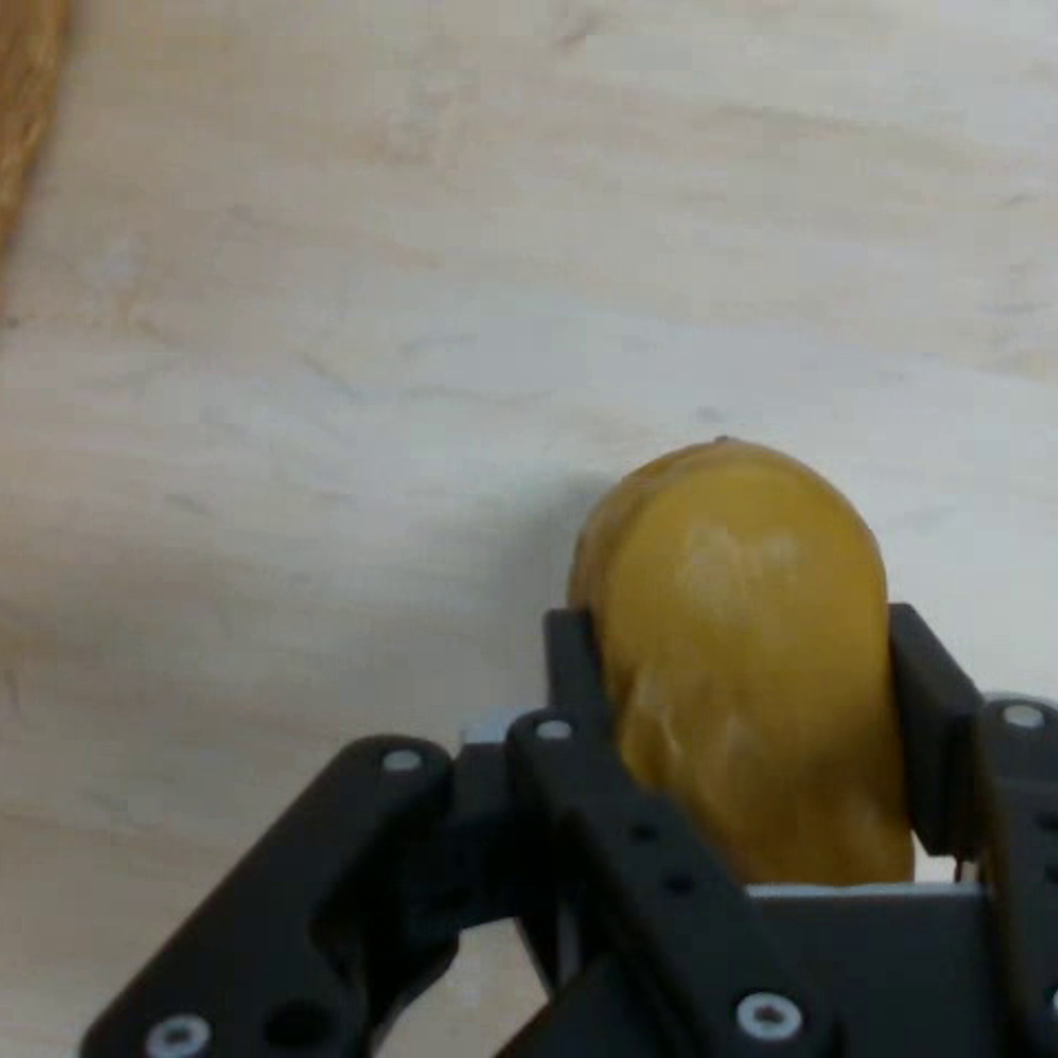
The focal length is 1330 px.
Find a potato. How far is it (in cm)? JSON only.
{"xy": [746, 662], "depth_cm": 16.8}
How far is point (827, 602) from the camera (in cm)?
17.4
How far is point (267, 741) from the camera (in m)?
0.274
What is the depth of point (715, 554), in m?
0.175
